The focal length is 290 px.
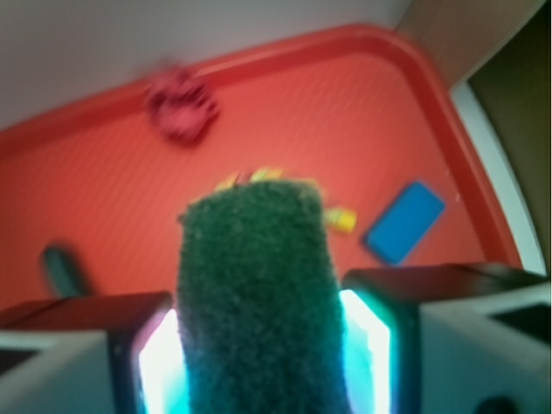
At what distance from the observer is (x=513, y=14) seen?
143mm

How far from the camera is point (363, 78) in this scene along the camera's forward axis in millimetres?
232

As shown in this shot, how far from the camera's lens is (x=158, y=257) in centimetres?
20.5

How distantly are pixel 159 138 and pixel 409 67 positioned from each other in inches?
8.26

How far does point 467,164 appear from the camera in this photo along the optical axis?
20.4 centimetres

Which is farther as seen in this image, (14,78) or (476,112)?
(476,112)

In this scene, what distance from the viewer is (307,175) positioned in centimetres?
21.7

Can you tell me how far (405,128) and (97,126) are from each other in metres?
0.247

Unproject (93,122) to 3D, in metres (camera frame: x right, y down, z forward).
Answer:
(-0.134, -0.070, 0.219)

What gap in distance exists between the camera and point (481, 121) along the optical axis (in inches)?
9.08

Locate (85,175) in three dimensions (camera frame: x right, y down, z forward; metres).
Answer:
(-0.137, -0.028, 0.214)

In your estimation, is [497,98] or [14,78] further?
[497,98]

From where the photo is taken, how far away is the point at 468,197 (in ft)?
0.690

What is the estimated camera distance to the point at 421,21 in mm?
210

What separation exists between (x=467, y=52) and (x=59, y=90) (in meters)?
0.300

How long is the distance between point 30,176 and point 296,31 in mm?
241

